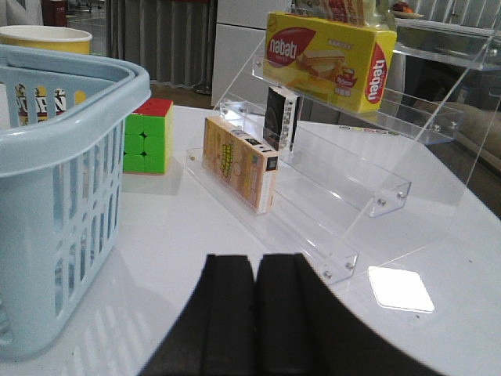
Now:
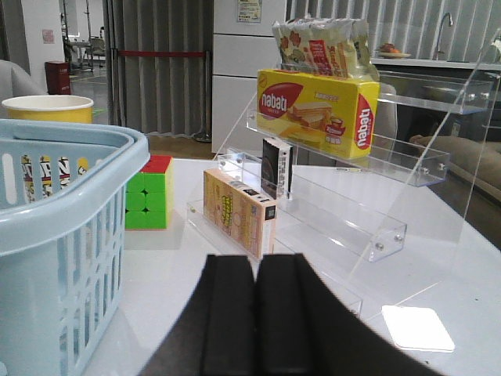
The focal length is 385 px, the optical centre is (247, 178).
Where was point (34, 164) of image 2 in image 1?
[29, 97]
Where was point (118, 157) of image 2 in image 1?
[118, 90]
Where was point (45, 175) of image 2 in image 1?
[41, 111]
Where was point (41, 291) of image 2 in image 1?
[36, 221]
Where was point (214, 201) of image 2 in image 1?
[215, 150]
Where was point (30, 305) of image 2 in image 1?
[24, 233]
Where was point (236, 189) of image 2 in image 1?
[237, 137]
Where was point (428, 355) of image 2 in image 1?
[419, 310]
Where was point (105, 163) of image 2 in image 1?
[104, 94]
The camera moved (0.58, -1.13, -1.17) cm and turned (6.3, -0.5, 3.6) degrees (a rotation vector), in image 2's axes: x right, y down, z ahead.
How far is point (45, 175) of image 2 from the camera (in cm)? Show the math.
Same point in image 1: (41, 111)
Lens distortion: small
Without the rotation = (41, 111) rotated by (-6.3, 0.5, -3.6) degrees = (45, 167)
Parallax in y = 167 - 175 = -8 px, too small to triangulate
Depth by eye ~ 39.7 cm
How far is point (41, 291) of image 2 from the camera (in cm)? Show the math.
Same point in image 1: (36, 221)
Lens distortion: small
Without the rotation = (36, 221) rotated by (-6.3, 0.5, -3.6) degrees = (41, 278)
Parallax in y = 278 - 291 = -13 px
Pixels from centre = 278 - 178 = 100 px
Depth = (focal length * move down - pixels from centre * move ahead) / parallax = (385 * (-1.13) - 100 * (-1.17)) / (-13) = (-435.05 - (-117)) / (-13) = -318.05 / (-13) = 24.5 cm
